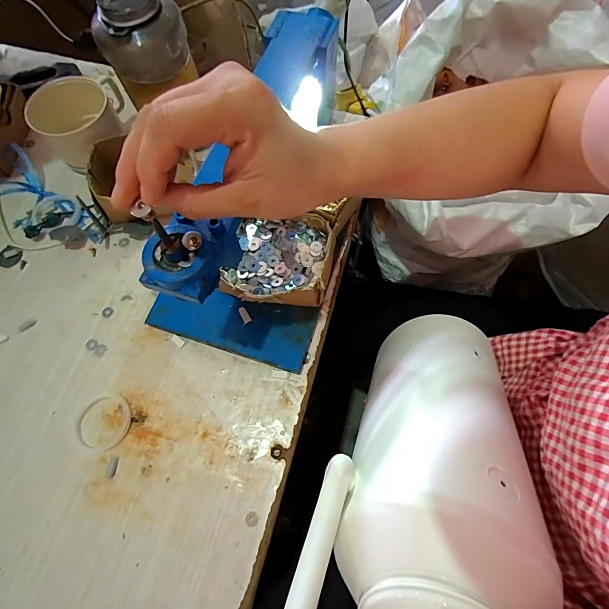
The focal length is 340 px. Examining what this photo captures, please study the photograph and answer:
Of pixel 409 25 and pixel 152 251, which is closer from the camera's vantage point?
pixel 152 251

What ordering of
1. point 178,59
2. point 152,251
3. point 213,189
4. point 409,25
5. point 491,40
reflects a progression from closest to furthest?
1. point 213,189
2. point 152,251
3. point 178,59
4. point 491,40
5. point 409,25

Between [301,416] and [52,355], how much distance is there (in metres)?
0.311

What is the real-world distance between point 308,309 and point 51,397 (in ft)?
1.040

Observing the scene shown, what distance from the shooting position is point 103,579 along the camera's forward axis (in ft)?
1.089

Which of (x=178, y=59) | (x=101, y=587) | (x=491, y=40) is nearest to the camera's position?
(x=101, y=587)

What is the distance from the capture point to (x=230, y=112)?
16.8cm

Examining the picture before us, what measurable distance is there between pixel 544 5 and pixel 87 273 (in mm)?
717

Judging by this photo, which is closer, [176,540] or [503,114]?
[503,114]

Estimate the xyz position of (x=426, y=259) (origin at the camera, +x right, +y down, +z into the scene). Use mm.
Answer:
(227, -83, 642)

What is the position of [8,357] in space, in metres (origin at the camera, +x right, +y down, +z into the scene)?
(-0.359, 0.064, 0.418)

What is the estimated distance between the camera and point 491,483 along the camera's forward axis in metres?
0.239

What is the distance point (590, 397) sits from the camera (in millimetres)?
245

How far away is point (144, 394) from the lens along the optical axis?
1.311 ft

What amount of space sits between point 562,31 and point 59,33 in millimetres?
1169

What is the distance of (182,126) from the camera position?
0.165m

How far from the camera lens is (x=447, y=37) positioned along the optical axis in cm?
48.1

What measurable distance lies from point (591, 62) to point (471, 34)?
167mm

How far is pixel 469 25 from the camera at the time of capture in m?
0.498

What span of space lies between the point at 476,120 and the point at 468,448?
25.7cm

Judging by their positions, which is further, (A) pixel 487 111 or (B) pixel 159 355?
(B) pixel 159 355

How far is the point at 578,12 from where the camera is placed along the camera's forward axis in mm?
474

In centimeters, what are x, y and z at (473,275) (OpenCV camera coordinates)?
(40.1, -6.8, 81.8)
